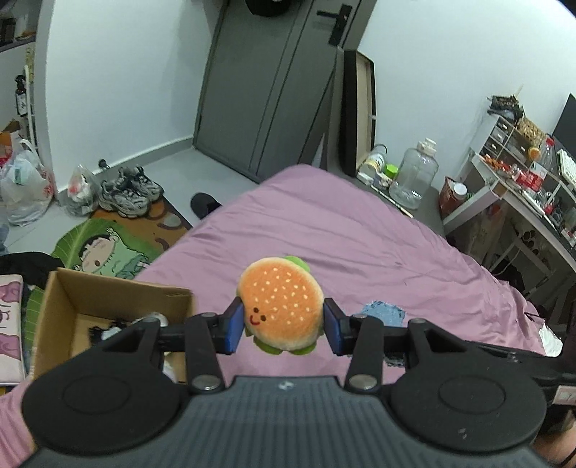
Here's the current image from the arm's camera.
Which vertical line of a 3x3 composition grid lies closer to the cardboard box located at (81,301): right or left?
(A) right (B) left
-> (B) left
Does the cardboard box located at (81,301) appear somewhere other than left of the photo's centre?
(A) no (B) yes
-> (A) no
